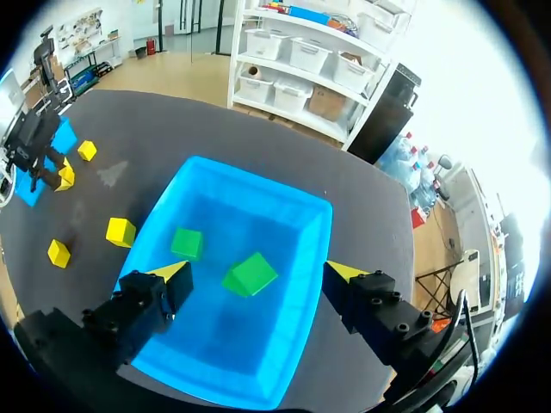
depth reading for the spot at pixel [293, 268]: 20.9 cm
depth reading for the spot at pixel [202, 349]: 14.6 cm
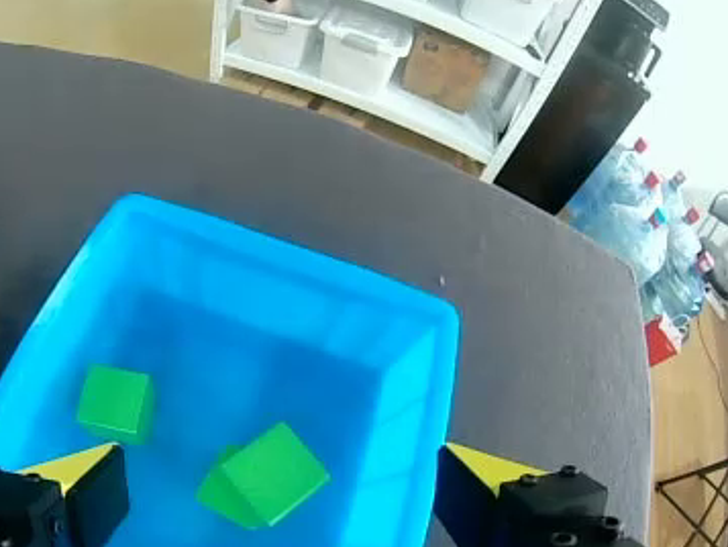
depth reading for the spot at pixel [243, 292]: 21.1 cm
depth reading for the spot at pixel [52, 213]: 23.8 cm
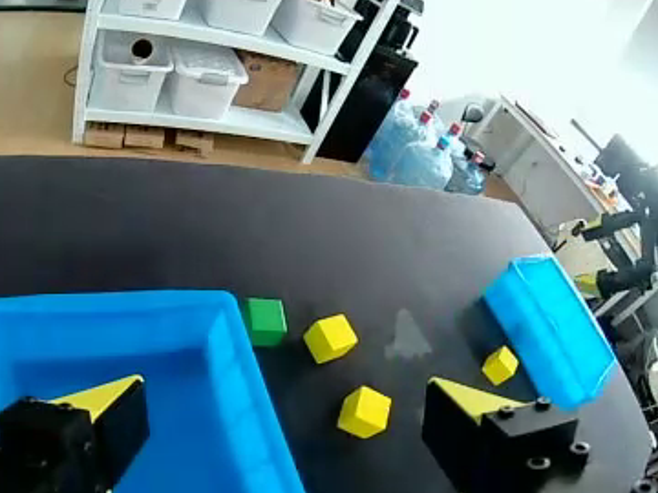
depth reading for the spot at pixel [465, 17]: 225.5 cm
depth reading for the spot at pixel [137, 285]: 29.3 cm
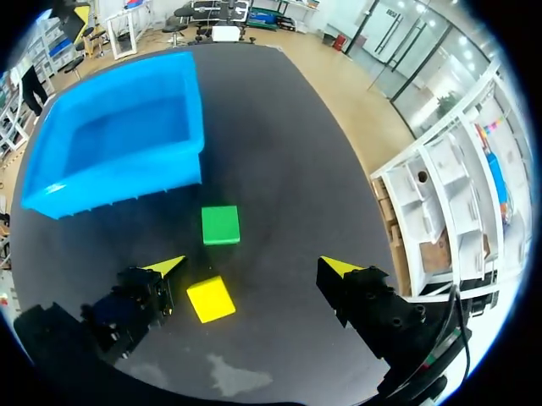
depth reading for the spot at pixel [367, 68]: 214.5 cm
depth reading for the spot at pixel [329, 70]: 170.2 cm
